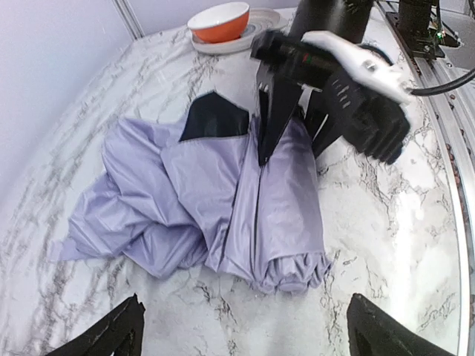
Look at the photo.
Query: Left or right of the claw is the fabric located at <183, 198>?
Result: left
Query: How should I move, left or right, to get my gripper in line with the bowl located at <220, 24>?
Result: left
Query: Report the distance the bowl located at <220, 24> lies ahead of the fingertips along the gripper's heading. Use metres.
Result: 0.365 metres
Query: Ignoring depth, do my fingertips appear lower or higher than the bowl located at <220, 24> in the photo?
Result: lower
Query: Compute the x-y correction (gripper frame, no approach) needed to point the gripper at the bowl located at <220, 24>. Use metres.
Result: 0.039 metres left, 0.176 metres up
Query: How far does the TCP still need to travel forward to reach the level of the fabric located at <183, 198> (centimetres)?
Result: 9.6 centimetres
